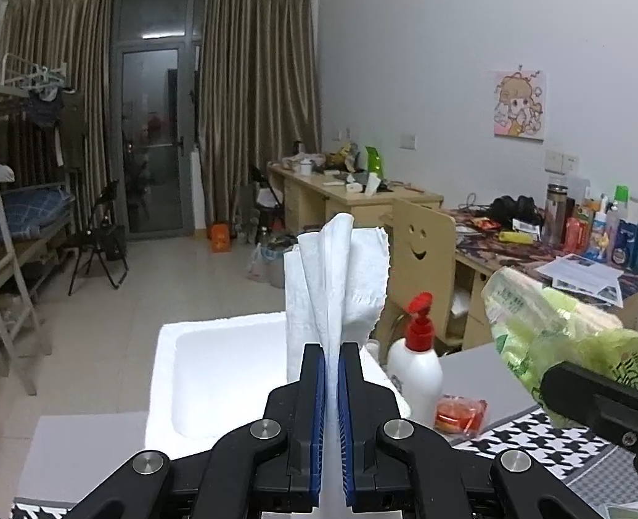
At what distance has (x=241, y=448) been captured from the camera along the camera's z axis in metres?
0.074

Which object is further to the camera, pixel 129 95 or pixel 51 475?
pixel 129 95

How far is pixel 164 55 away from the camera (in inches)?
123.55

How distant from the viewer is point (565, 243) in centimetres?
109.8

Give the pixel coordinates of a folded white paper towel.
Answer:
[336,283]

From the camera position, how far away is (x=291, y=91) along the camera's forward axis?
11.496 ft

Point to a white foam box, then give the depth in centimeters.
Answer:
[216,376], 35.3 centimeters

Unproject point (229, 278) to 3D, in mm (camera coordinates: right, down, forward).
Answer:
(-658, 142, 2746)

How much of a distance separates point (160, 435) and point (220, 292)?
2.384 metres

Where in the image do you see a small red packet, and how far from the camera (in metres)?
[459,410], 0.416 metres

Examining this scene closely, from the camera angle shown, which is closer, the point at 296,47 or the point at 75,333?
the point at 75,333

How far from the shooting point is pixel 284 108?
3.534m

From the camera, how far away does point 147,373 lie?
64.69 inches

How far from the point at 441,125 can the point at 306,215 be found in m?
1.145

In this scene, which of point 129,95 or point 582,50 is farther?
point 129,95

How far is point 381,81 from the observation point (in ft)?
8.018

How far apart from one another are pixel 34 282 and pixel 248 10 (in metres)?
3.062

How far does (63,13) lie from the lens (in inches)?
95.58

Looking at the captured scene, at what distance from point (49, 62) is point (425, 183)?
3.509m

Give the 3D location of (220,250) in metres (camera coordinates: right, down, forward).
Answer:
(-0.871, -0.075, 3.302)
